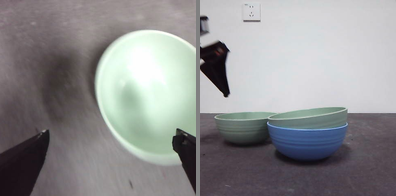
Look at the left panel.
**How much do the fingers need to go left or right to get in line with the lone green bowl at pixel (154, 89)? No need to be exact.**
Right 6 centimeters.

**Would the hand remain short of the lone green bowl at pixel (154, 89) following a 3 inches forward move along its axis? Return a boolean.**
True

